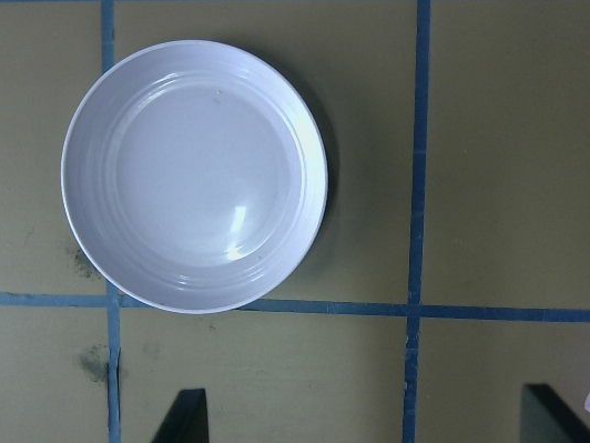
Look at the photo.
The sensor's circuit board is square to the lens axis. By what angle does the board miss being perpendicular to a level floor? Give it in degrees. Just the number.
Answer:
80
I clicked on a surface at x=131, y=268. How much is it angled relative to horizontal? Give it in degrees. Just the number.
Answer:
42
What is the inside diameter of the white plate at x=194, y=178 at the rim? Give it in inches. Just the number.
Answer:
8
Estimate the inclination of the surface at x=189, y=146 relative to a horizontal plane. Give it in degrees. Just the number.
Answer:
2
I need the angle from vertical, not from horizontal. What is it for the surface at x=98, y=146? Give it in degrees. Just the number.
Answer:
56
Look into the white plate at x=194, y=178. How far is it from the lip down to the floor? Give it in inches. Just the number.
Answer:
1
